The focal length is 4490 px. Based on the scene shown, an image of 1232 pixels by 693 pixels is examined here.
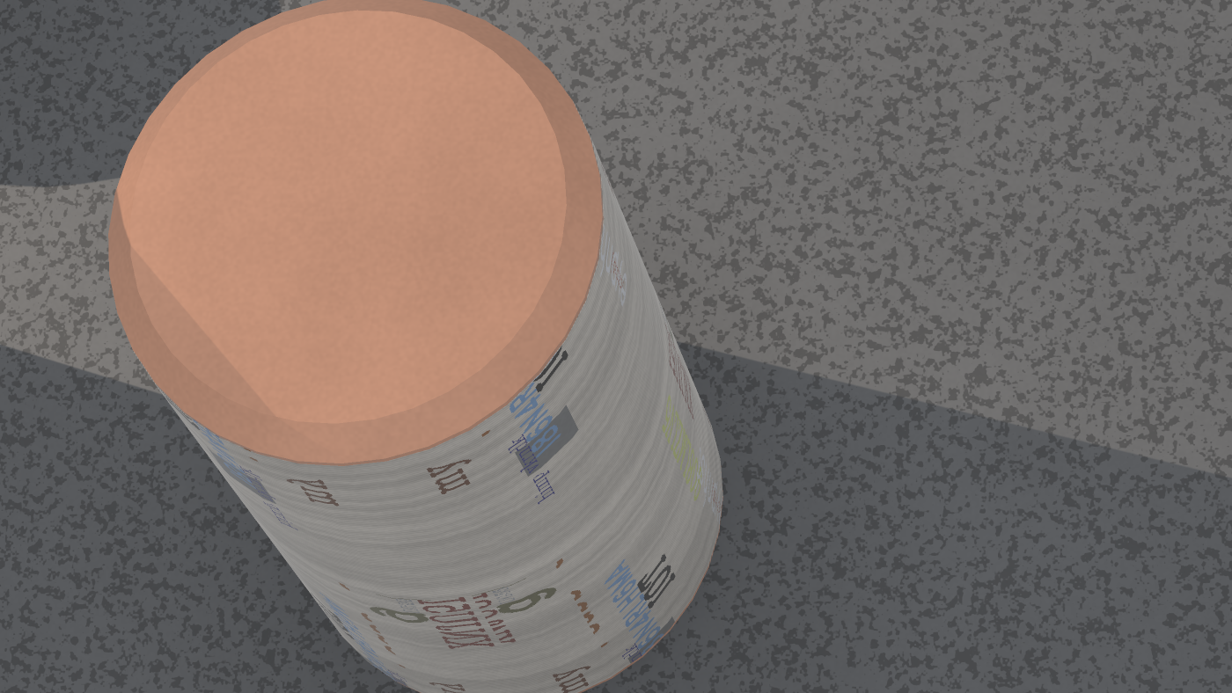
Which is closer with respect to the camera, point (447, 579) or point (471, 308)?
point (471, 308)

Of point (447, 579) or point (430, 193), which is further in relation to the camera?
point (447, 579)

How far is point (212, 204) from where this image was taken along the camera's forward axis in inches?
23.08

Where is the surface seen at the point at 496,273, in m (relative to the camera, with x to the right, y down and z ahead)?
(-0.015, -0.009, 0.576)

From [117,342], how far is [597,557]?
0.115 m

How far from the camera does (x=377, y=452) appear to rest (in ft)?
1.883

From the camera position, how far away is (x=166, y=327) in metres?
0.581

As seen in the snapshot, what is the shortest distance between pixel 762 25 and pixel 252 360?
166mm

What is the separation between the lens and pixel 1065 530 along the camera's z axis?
0.680m

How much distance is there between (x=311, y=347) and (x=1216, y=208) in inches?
7.01

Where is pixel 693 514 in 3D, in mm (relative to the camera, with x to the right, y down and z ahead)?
(11, 25, 664)

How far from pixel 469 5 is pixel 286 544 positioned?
13.1 centimetres

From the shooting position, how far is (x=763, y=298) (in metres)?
0.701

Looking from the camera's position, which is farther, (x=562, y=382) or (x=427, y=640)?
(x=427, y=640)

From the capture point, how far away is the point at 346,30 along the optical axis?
1.942 feet

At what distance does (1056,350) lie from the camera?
690 mm

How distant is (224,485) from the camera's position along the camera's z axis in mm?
705
